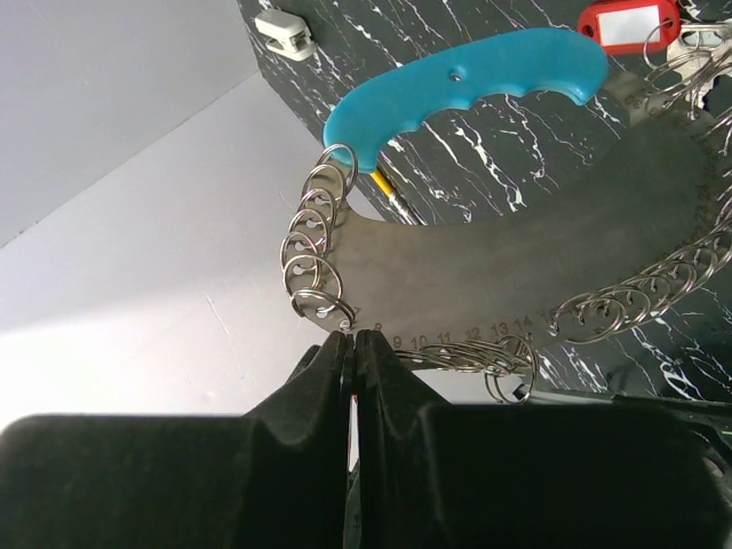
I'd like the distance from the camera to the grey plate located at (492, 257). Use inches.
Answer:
Around 7 in
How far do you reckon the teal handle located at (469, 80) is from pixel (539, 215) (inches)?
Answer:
Around 2 in
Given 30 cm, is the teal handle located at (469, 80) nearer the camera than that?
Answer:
Yep
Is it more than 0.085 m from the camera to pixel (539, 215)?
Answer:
Yep
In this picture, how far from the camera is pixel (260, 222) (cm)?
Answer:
Around 79 cm
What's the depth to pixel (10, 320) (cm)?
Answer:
Around 75 cm
